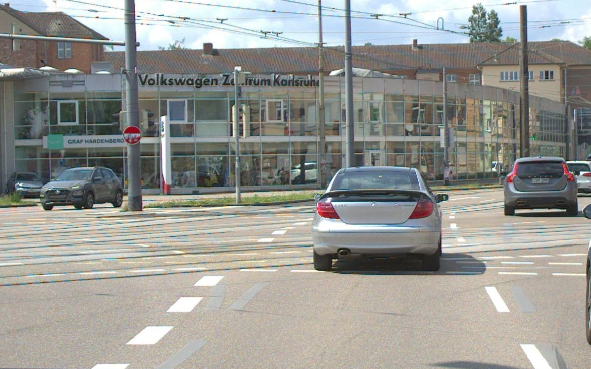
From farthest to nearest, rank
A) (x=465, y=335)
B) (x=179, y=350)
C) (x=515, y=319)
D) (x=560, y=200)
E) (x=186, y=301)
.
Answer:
(x=560, y=200) > (x=186, y=301) > (x=515, y=319) > (x=465, y=335) > (x=179, y=350)

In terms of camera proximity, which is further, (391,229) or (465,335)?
(391,229)

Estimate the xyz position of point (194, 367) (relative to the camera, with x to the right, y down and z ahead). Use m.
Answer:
(-0.77, 1.39, 13.20)

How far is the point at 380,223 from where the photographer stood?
22083 mm

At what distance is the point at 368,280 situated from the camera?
848 inches

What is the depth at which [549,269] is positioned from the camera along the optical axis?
76.3ft

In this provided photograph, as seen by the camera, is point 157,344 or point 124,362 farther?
point 157,344

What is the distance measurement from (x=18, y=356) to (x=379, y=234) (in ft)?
28.0

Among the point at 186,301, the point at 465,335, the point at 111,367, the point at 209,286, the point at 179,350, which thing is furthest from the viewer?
the point at 209,286

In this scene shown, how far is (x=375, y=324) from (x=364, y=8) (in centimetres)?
6042

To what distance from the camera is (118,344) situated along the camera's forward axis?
14904 mm

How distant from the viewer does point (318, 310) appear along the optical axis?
17.9 metres

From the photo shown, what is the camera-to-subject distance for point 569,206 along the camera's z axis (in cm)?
4175

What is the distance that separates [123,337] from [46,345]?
2.81 ft

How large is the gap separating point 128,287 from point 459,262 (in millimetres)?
5733

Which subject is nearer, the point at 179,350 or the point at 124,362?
the point at 124,362

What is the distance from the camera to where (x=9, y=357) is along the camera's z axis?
13930 millimetres

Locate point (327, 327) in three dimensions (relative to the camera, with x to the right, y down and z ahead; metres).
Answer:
(0.30, 1.34, 16.21)

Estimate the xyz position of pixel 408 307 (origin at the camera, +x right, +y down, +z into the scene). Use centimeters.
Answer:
(118, 129, 1818)

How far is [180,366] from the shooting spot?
1328 cm

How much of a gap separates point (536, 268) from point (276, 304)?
603cm

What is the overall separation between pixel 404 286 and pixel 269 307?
3.05m

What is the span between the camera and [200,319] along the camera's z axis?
17.0 metres
